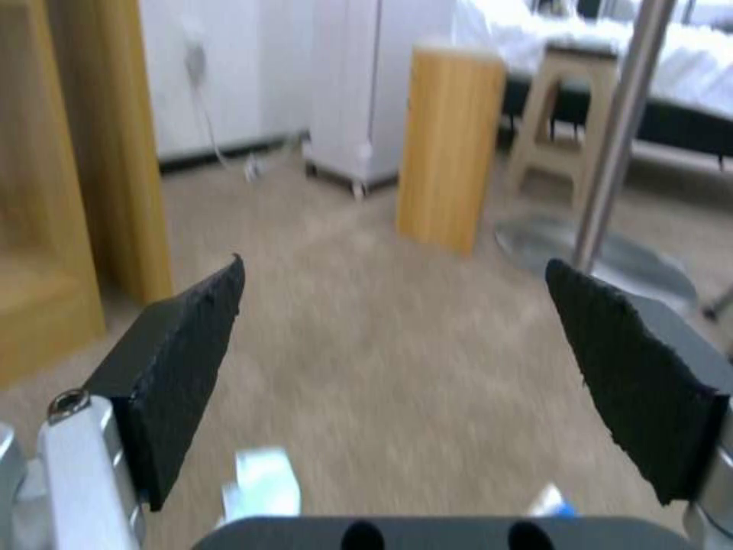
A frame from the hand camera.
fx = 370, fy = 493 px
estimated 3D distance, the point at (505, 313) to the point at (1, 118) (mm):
989
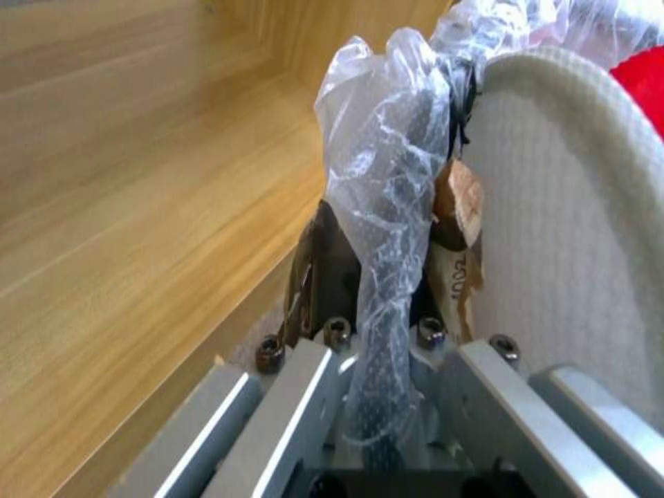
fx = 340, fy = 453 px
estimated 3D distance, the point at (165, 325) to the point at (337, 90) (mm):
236
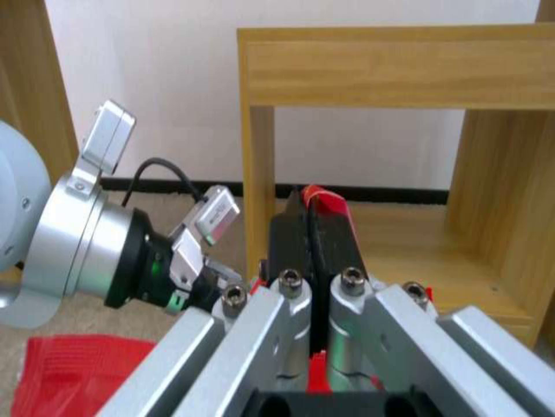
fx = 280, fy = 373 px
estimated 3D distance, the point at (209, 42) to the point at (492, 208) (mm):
958
